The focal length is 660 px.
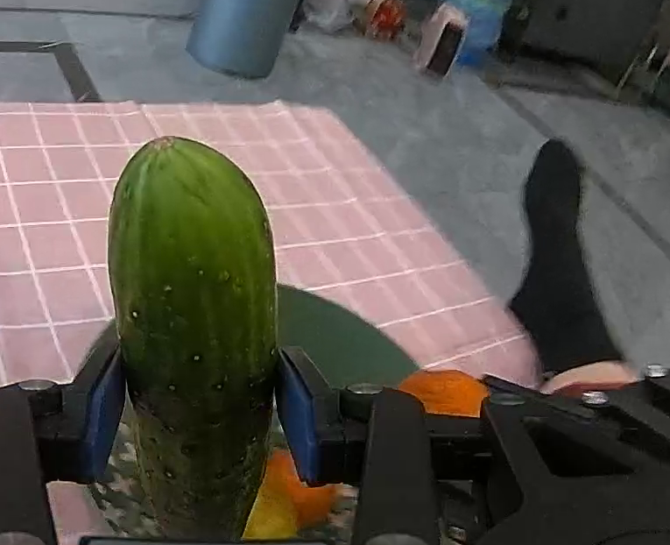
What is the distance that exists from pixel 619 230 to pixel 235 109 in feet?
5.356

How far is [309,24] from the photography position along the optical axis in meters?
2.096

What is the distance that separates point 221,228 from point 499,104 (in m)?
2.340

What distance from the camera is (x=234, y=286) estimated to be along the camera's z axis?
0.389 feet

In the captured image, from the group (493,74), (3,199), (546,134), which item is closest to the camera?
(3,199)

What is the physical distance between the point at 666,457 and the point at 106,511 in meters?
0.248

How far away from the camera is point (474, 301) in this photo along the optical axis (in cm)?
56.5

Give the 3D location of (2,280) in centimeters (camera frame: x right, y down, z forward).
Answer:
(-20.8, 0.9, 37.4)

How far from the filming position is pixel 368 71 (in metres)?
2.005

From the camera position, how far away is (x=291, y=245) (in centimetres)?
52.1

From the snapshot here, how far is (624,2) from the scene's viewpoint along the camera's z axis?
9.297 ft

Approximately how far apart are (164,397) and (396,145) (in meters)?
1.620

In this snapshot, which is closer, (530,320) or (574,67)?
(530,320)

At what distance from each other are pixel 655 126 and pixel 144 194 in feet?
11.809

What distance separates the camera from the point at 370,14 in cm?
218.3

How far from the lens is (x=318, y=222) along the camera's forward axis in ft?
1.828

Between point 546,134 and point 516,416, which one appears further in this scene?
point 546,134

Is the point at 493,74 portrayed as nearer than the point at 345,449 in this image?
No

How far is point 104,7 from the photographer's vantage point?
160.4 centimetres

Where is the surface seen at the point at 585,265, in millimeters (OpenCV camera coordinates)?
(224, -1, 552)

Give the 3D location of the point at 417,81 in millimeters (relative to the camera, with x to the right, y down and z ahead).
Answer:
(288, -623, 2108)

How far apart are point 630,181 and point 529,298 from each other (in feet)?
6.556

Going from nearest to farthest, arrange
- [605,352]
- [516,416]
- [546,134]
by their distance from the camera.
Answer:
[516,416]
[605,352]
[546,134]
